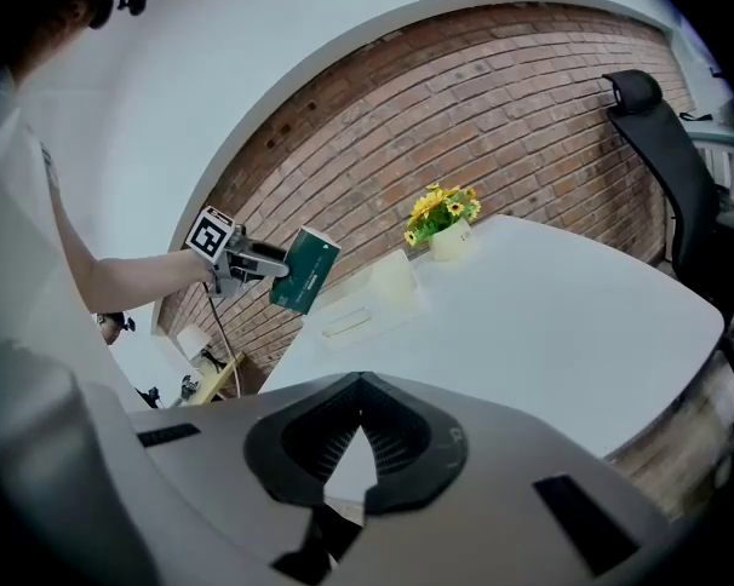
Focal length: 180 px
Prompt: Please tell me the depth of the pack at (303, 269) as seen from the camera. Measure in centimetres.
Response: Around 34.1 cm.

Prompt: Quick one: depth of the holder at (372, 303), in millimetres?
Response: Around 326 mm.

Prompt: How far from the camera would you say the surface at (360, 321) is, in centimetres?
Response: Around 34.4 cm.

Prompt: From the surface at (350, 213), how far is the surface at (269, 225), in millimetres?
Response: Around 328 mm.

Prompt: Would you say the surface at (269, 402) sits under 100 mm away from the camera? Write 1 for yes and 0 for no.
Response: 1

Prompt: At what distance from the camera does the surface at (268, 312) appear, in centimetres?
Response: Around 84.4 cm.

